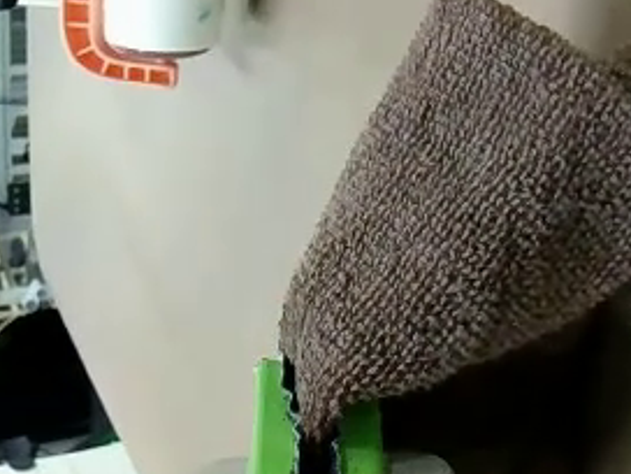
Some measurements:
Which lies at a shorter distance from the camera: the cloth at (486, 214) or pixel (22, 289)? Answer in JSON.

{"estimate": "cloth at (486, 214)"}

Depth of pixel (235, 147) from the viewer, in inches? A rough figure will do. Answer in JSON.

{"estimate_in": 14}

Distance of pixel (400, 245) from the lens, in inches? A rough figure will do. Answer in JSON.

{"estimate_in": 5}

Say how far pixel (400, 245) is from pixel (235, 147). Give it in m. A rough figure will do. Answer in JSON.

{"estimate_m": 0.23}

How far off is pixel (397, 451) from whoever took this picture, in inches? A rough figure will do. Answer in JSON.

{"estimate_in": 5}

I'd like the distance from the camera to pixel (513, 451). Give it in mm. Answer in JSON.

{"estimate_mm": 169}

